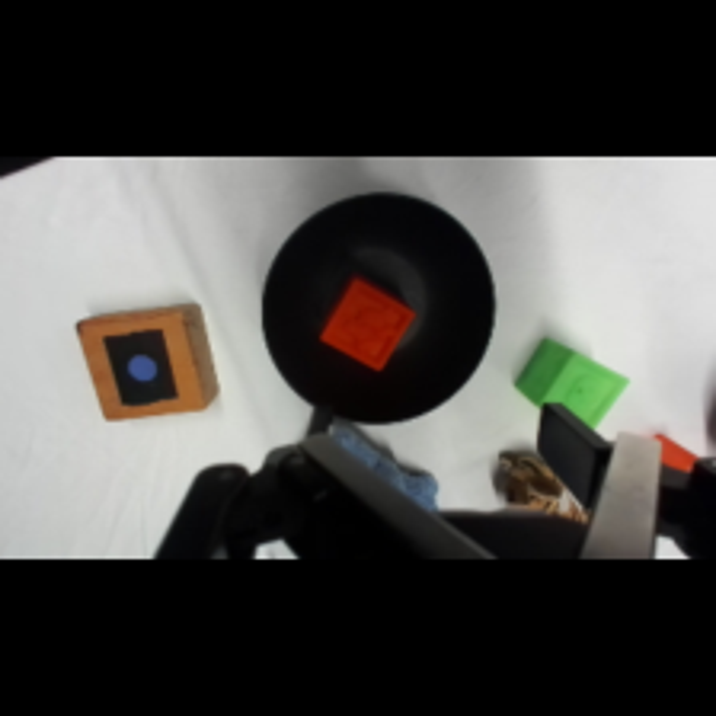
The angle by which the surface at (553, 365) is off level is 88 degrees.
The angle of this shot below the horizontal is 75 degrees.
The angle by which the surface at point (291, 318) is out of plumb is 28 degrees.
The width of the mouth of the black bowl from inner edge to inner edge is 16.3cm.
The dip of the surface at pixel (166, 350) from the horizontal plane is 1 degree.
